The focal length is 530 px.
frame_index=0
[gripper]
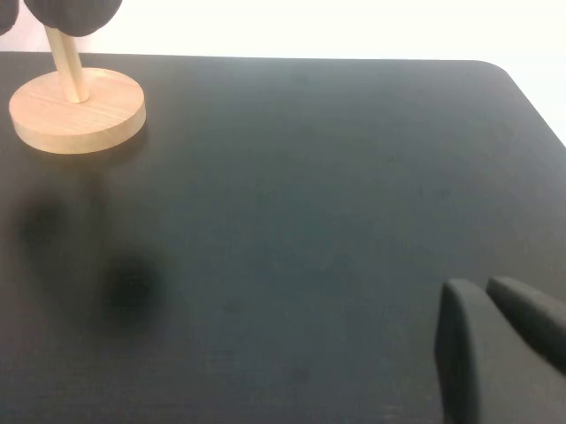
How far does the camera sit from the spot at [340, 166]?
17 inches
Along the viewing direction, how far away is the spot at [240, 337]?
12 inches
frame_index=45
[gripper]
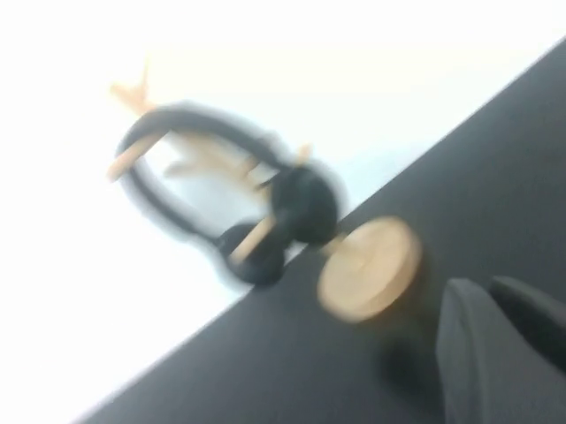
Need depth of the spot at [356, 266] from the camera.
22 inches
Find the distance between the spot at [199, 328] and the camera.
32 inches
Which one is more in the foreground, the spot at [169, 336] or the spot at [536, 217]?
The spot at [536, 217]
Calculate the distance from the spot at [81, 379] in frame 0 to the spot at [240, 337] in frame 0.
3 inches
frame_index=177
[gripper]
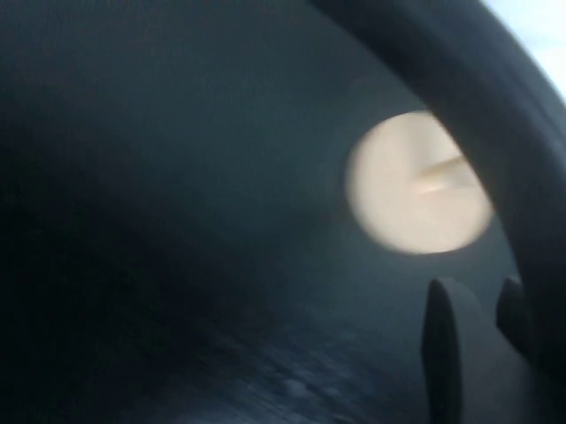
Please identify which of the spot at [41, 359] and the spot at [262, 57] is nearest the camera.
The spot at [41, 359]
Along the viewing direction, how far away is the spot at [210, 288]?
15 inches
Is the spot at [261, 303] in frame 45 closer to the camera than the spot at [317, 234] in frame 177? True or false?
False
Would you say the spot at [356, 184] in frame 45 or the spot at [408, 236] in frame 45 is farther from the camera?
The spot at [356, 184] in frame 45
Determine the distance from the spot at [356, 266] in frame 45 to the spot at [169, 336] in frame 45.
14 inches
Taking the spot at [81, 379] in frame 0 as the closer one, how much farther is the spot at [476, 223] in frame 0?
5 inches
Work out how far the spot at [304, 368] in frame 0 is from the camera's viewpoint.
11 inches
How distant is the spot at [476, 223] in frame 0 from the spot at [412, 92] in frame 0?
8 inches
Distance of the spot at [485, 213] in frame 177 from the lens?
18 inches
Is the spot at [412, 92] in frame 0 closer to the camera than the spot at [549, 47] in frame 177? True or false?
False
